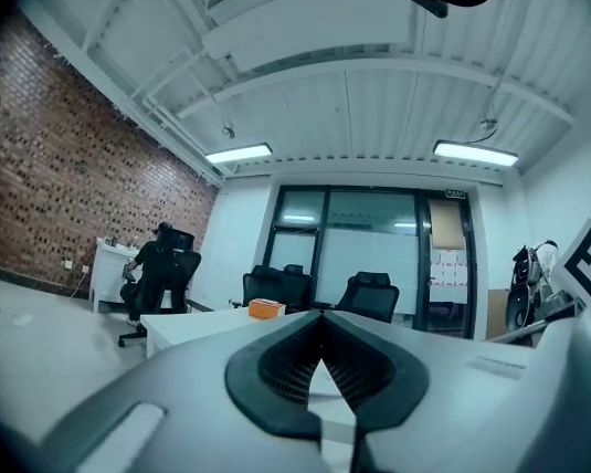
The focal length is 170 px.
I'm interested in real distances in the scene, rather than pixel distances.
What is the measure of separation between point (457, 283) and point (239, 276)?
3442 mm

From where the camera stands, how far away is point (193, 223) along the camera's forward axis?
9.774 feet

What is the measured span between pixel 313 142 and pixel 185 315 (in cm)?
254.3

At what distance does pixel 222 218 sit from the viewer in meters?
3.158

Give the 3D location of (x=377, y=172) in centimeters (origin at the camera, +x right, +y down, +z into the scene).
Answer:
(124.0, -98.5, 225.7)

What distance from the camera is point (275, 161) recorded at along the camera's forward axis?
295.5 centimetres

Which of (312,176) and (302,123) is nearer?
(302,123)

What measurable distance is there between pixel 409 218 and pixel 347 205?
106.4 centimetres

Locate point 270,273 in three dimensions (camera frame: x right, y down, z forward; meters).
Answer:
(-0.319, 0.460, 2.058)

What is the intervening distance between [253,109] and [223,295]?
2864mm

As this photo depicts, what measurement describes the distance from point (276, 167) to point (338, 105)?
1.589 metres

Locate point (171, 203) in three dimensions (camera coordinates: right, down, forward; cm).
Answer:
(-211.4, -53.0, 252.8)

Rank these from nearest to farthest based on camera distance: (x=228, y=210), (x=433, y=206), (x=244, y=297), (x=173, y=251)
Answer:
(x=173, y=251) < (x=244, y=297) < (x=433, y=206) < (x=228, y=210)

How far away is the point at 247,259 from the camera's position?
2.696 meters

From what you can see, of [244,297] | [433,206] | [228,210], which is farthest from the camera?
[228,210]

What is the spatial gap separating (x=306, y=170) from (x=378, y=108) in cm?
146.7

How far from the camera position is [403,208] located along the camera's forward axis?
2.366 metres

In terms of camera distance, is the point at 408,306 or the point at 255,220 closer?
the point at 408,306

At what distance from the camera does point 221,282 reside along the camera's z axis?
2.784m

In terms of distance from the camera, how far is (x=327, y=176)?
265.0 cm

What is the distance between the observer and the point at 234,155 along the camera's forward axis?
224.8 centimetres

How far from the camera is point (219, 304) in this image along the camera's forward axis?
270.0 cm

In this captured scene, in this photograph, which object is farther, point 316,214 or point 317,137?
point 316,214
